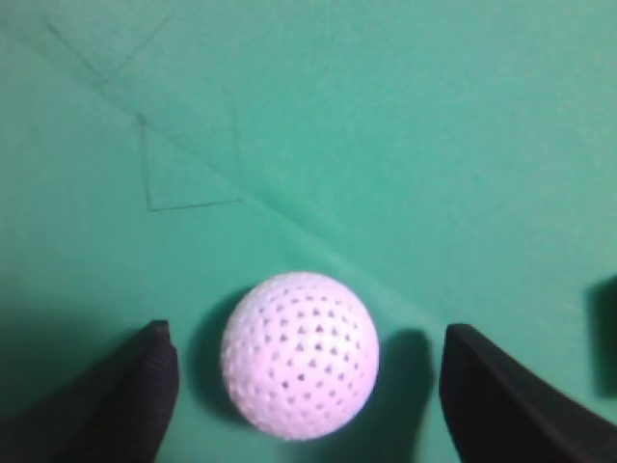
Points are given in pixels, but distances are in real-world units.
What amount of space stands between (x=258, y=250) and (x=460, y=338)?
0.063m

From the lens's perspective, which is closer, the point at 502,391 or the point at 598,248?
the point at 502,391

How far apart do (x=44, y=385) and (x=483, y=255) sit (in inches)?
5.43

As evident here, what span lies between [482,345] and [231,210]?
79 millimetres

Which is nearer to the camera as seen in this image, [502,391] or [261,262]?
[502,391]

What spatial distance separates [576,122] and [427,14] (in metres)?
0.055

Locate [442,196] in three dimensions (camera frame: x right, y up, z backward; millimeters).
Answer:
(40, 5, -142)

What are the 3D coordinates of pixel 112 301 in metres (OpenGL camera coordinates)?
(-0.060, -0.027, -0.145)

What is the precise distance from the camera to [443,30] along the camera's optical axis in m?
0.145

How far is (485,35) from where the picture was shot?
14.4 centimetres

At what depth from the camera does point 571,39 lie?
0.465 feet

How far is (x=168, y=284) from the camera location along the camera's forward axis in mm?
143

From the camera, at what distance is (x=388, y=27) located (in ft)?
0.479

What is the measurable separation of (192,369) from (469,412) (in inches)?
3.12

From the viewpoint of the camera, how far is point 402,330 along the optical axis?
0.456 ft

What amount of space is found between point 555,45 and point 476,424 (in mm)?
110

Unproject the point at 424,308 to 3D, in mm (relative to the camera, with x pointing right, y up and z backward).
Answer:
(34, -28, -140)

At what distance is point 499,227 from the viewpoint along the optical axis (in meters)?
0.142

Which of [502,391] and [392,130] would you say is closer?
[502,391]

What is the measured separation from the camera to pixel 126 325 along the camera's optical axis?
143 millimetres

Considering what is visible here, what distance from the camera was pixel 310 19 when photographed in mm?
148
